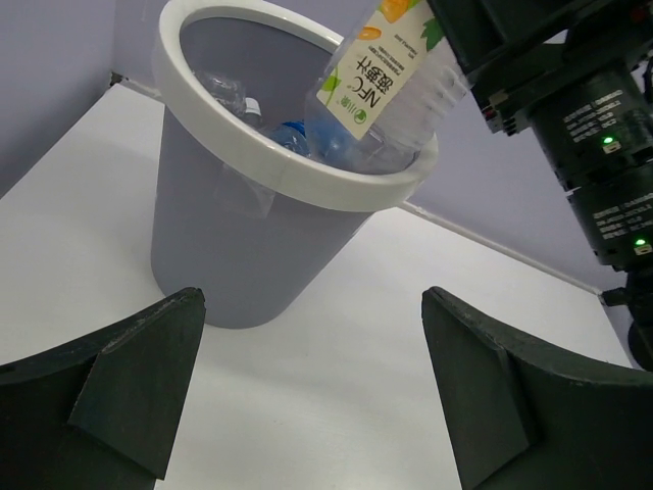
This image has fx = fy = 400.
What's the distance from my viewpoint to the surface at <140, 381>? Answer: 99mm
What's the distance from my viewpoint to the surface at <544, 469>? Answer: 71mm
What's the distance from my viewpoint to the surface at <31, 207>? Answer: 447mm
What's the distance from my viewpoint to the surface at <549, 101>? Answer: 223mm
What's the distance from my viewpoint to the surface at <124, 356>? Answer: 92mm
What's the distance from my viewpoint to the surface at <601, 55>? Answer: 202mm
